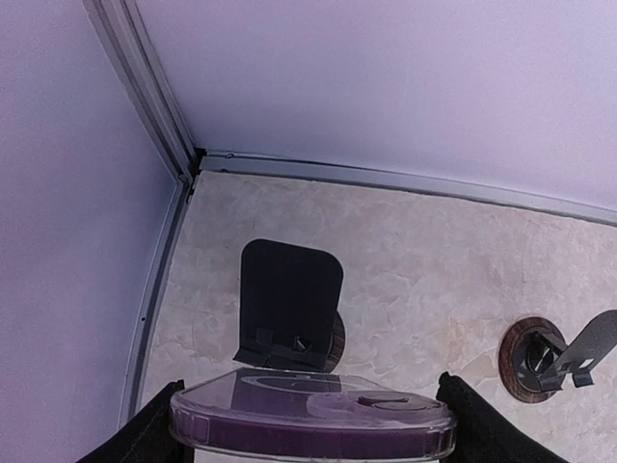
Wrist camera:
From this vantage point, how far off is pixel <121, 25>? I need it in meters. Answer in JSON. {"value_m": 0.224}
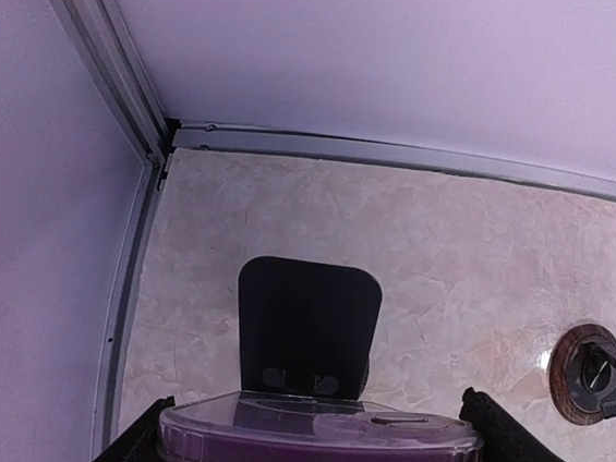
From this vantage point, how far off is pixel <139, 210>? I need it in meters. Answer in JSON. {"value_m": 0.357}
